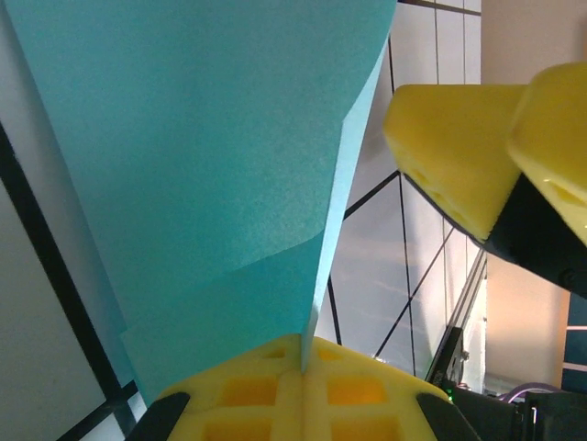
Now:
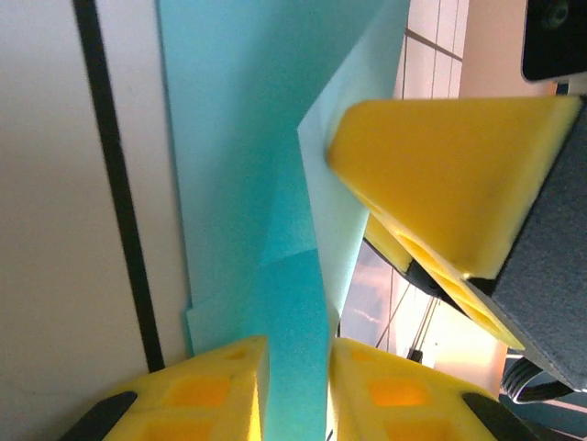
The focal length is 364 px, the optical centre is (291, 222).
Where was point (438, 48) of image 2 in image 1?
[440, 6]
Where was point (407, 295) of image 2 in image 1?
[433, 271]
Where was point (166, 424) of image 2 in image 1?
on the gripper
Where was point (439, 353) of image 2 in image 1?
[491, 328]
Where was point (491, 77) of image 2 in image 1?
[518, 28]
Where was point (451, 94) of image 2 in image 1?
[468, 54]
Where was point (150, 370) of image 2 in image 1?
on the gripper
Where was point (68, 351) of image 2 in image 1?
out of view
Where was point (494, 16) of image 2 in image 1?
out of view
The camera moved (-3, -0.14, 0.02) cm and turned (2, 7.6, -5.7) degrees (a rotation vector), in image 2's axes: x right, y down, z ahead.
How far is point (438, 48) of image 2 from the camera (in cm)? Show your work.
In image 1: (440, 6)
Lens distortion: small
With the camera's turn undone = (440, 6) rotated by (-2, -7.6, 5.7) degrees = (403, 45)
Shift in x = 403 − 438 = -35 px
Pixels from centre = 403 − 291 = 112 px
Depth = (focal length × move right − pixels from centre × move ahead) ÷ shift = (364 × (-3) − 112 × 0.02) ÷ (-35) = (-1092 − 2.24) ÷ (-35) = -1094.24 ÷ (-35) = 31.3 cm
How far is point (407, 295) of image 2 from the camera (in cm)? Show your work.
In image 1: (433, 271)
Lens distortion: small
With the camera's turn undone = (433, 271) rotated by (-2, -7.6, 5.7) degrees = (375, 293)
Shift in x = 375 − 407 = -32 px
Pixels from centre = 375 − 291 = 84 px
Depth = (focal length × move right − pixels from centre × move ahead) ÷ shift = (364 × (-3) − 84 × 0.02) ÷ (-32) = (-1092 − 1.68) ÷ (-32) = -1093.68 ÷ (-32) = 34.2 cm
